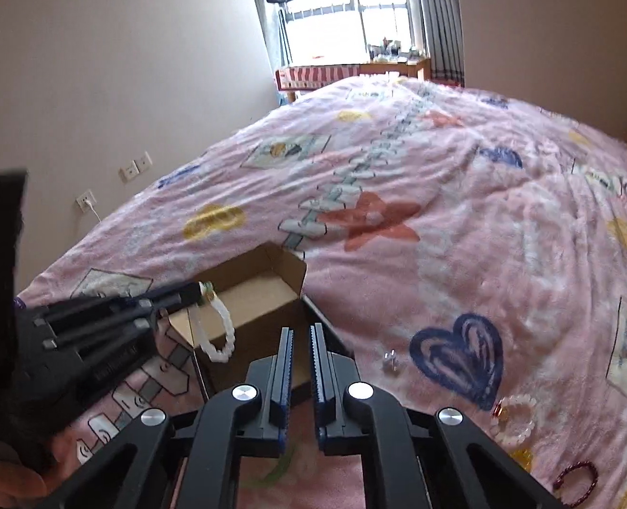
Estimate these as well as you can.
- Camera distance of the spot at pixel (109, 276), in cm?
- Maybe 45.7 centimeters.
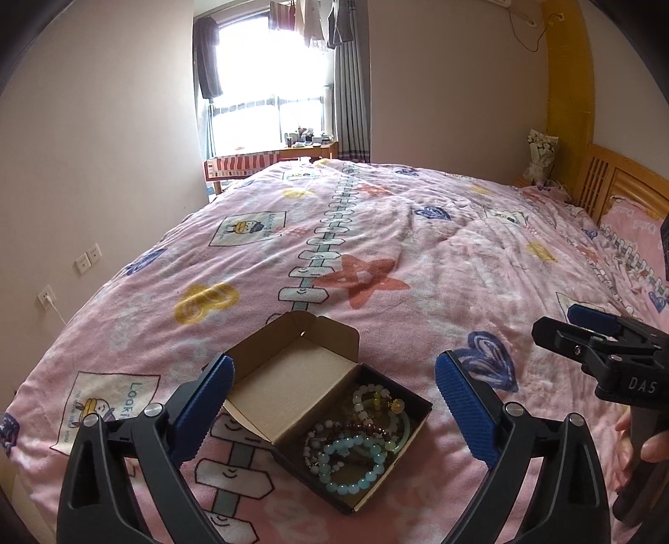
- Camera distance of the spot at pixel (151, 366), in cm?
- Maybe 29.9 centimeters.
